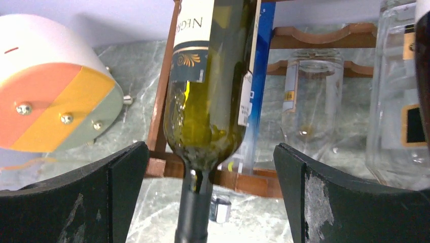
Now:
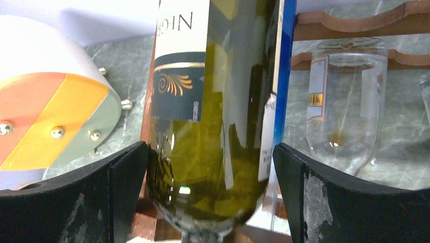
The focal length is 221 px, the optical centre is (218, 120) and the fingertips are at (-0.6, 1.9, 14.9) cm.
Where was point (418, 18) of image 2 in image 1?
[360, 36]
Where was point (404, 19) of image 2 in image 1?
[350, 36]
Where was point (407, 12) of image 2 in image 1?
[351, 31]
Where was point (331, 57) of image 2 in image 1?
[301, 63]
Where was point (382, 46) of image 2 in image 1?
[339, 56]
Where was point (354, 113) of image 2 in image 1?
[321, 111]
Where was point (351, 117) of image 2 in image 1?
[318, 115]
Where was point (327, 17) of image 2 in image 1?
[296, 31]
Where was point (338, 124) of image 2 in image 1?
[308, 120]
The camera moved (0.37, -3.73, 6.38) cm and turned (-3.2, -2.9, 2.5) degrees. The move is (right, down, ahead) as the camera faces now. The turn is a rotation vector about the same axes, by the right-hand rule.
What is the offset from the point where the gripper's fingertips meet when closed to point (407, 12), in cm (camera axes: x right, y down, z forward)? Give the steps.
Match in image 1: (351, 31)
Lens distortion: small
Corrected for the turn = (351, 31) rotated by (3.2, 2.9, -2.5) degrees = (366, 7)
Shift in x = 366 - 407 = -41 px
Pixels from centre = 366 - 218 = 148 px
Depth = (focal length * move right - pixels from centre * move ahead) / shift = (221 * 0.37 - 148 * 6.38) / (-41) = (81.77 - 944.24) / (-41) = -862.47 / (-41) = 21.0 cm
Right of the camera ≈ 18.2 cm
Down from the camera ≈ -10.4 cm
Offset = (right, down, depth) - fingertips = (18.2, -10.4, 21.0) - (-0.6, 1.9, 14.9) = (18.8, -12.3, 6.1) cm
Would closing now pinch that exact spot? no
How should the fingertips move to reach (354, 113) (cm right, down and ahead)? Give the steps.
Match in image 1: (321, 111)
Lens distortion: small
Corrected for the turn = (321, 111) rotated by (3.2, 2.9, -2.5) degrees = (335, 93)
Shift in y = 93 - 113 = -20 px
Pixels from centre = 93 - 120 = -27 px
Depth = (focal length * move down - pixels from centre * move ahead) / shift = (221 * (-3.73) - (-27) * 6.38) / (-20) = (-824.33 - (-172.26)) / (-20) = -652.07 / (-20) = 32.6 cm
Right of the camera = (x - centre x) * depth / focal length = (354 - 218) * 32.6 / 221 = 20.1 cm
Down from the camera = (y - centre y) * depth / focal length = (113 - 120) * 32.6 / 221 = -1.0 cm
Offset = (right, down, depth) - fingertips = (20.1, -1.0, 32.6) - (-0.6, 1.9, 14.9) = (20.7, -2.9, 17.7) cm
Would closing now pinch that exact spot? no
